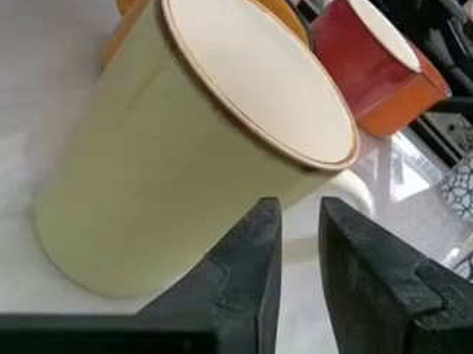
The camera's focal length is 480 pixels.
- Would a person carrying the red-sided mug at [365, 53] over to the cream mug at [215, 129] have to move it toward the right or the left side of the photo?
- left
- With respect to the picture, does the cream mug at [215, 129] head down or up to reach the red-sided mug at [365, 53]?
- up
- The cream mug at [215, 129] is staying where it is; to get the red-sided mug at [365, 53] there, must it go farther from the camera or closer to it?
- closer
